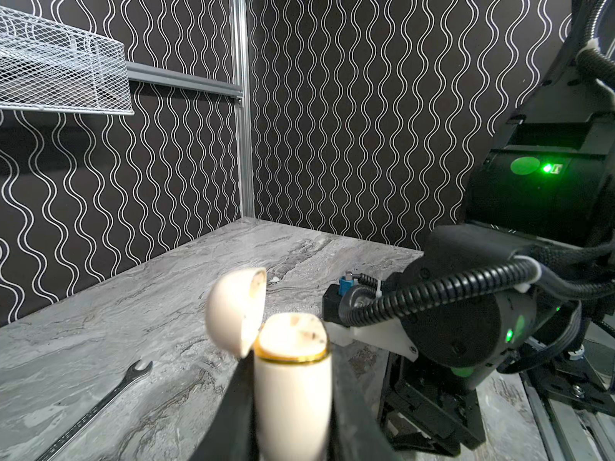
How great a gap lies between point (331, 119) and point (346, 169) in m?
0.143

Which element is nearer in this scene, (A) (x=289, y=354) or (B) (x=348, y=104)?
(A) (x=289, y=354)

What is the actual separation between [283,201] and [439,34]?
593mm

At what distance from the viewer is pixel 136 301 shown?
462 millimetres

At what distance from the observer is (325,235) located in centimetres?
77.4

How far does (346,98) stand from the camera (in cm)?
70.1

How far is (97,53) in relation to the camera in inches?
15.32

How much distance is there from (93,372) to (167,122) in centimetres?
53.1

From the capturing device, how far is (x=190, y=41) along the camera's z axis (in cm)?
65.2

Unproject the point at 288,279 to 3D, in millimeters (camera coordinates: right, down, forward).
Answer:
(-43, 94, 547)

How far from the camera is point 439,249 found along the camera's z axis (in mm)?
156

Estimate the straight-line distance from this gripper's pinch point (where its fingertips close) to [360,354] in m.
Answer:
0.313

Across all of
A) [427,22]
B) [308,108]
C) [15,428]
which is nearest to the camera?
[15,428]

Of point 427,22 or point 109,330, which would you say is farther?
point 427,22

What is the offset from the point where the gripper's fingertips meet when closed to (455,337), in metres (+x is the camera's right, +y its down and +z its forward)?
(0.084, 0.008, 0.049)

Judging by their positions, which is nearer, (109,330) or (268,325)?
(268,325)

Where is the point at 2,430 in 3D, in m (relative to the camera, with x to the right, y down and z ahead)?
(-0.316, 0.194, 0.265)

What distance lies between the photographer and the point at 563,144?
0.577ft

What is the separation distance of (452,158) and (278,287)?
504mm

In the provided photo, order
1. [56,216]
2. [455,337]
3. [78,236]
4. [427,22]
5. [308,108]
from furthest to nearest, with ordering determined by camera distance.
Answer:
[308,108] → [427,22] → [78,236] → [56,216] → [455,337]

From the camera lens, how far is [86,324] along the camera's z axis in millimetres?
404

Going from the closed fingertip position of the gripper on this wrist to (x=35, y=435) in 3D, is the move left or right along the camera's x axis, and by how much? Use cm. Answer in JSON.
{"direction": "left", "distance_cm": 27.3}

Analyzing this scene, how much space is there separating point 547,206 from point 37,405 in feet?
1.684

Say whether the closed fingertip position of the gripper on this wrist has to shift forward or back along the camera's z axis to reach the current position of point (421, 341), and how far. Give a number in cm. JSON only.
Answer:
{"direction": "forward", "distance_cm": 6.5}

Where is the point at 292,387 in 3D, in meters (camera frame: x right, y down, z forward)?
(-0.004, 0.035, 0.064)

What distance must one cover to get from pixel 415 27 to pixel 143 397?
0.811 m

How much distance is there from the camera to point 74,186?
48.1cm
